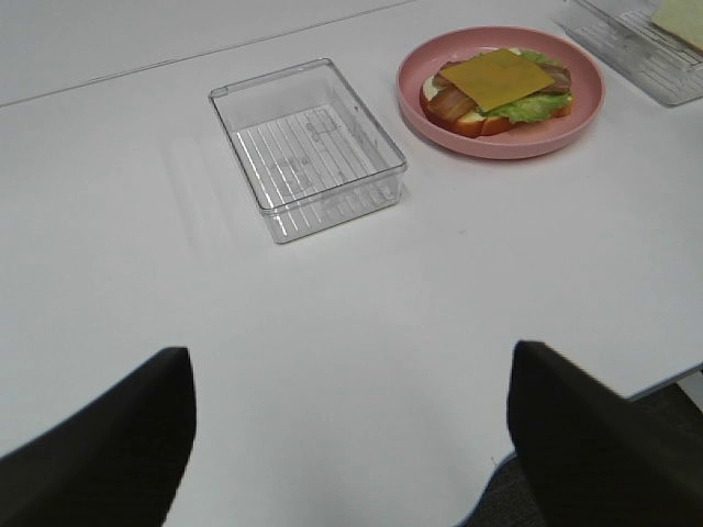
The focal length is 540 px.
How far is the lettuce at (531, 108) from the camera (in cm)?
56.2
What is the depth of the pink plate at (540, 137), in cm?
53.5
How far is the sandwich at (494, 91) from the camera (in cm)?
55.1
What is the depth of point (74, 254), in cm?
47.6
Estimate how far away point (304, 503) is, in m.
0.33
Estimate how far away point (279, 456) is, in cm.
35.3
